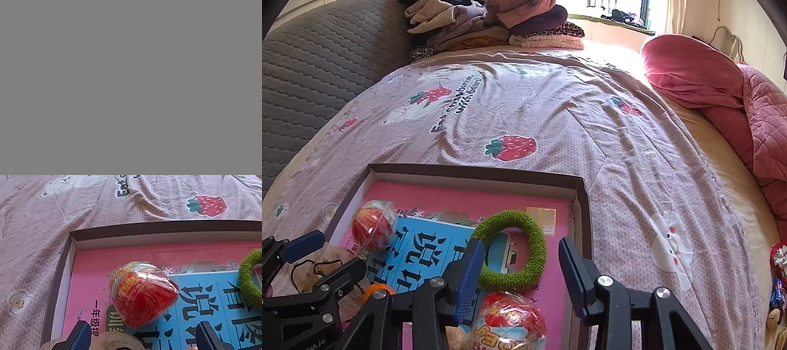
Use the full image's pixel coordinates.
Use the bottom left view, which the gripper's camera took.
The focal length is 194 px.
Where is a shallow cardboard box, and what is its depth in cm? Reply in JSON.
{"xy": [179, 227], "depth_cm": 23.7}
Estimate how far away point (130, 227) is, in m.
0.234
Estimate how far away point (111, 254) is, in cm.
23.9
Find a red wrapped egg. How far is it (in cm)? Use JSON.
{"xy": [145, 296], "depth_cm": 14.8}
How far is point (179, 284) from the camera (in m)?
0.210
